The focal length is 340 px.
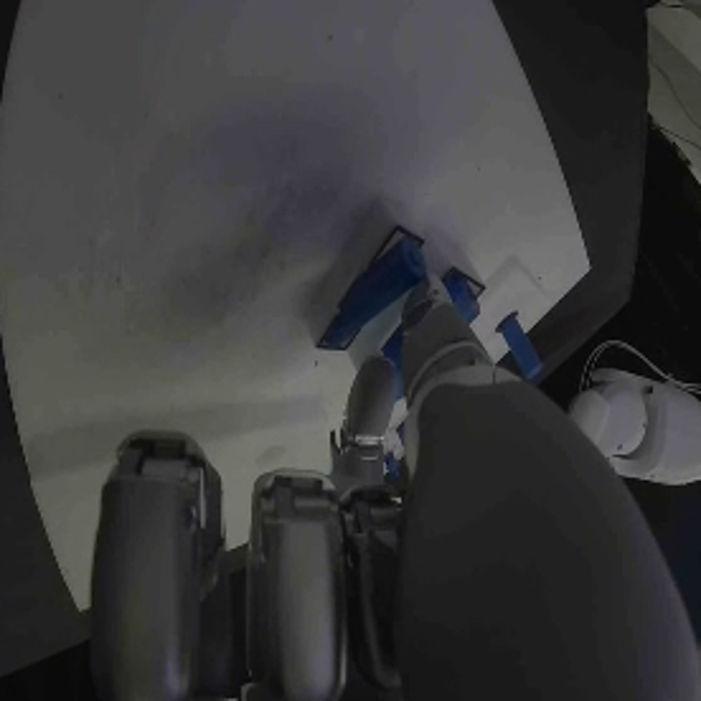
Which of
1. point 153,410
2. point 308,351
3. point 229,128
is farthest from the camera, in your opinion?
point 308,351

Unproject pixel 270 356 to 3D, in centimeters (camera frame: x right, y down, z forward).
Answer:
(-3.8, 0.2, 16.3)

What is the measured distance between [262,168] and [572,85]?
0.454 ft

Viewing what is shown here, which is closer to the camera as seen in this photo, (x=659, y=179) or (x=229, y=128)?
(x=229, y=128)

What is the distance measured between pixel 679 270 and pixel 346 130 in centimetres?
134.4

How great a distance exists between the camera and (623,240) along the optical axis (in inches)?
11.54

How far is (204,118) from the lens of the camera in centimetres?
8.1

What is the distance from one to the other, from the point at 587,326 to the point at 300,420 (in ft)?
1.733

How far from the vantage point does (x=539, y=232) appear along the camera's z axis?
0.203m

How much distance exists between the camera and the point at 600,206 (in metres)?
0.218

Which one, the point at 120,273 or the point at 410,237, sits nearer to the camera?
the point at 120,273

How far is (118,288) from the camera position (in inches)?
3.83

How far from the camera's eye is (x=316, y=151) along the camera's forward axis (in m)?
0.105

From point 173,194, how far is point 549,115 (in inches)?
6.10

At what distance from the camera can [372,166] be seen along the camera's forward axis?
0.118 m

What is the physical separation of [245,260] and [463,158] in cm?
9.1

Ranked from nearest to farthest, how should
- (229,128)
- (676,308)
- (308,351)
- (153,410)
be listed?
1. (229,128)
2. (153,410)
3. (308,351)
4. (676,308)

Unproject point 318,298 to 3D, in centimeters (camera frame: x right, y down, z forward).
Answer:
(-1.4, -1.8, 15.3)

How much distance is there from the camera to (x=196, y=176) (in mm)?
91

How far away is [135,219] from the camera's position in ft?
0.290

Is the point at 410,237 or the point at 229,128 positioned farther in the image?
the point at 410,237

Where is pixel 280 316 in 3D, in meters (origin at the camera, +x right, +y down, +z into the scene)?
(-0.030, -0.012, 0.148)
